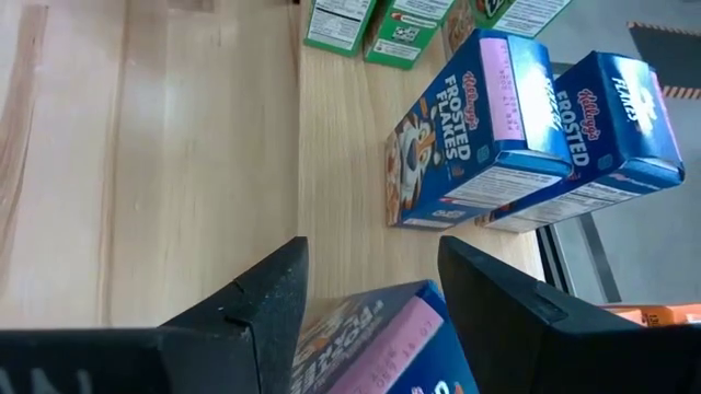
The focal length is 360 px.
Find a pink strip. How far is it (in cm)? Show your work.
Location: (386, 359)
Edges: (371, 342), (403, 370)
Span in the image = √((403 - 371)² + (370 - 342)²) = 43 px
True span ≈ 1.2 cm
Depth = focal length × true span / span in the image = 360 × 1.2 / 43 = 10.0 cm
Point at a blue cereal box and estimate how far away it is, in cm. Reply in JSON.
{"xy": [475, 147], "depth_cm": 16.4}
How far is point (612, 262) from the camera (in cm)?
147.5
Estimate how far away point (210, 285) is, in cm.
25.5
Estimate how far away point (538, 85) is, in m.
0.164
